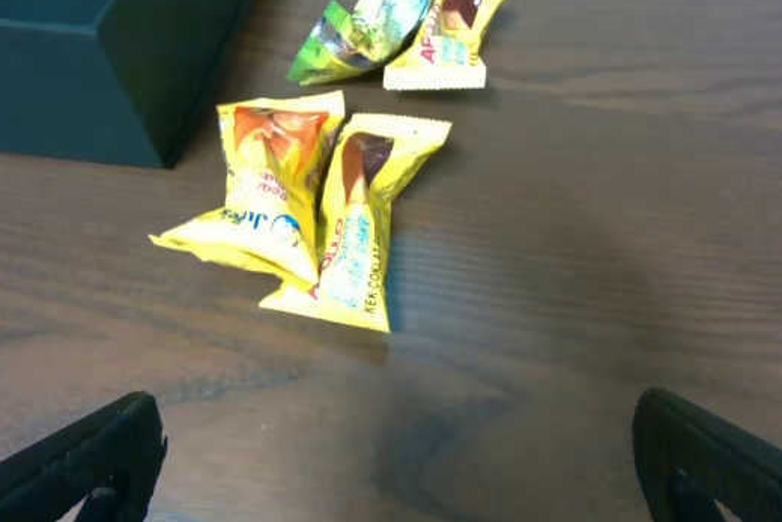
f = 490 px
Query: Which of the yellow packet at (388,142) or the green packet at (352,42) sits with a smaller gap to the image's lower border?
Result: the yellow packet
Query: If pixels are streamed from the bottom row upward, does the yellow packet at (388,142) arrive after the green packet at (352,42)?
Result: no
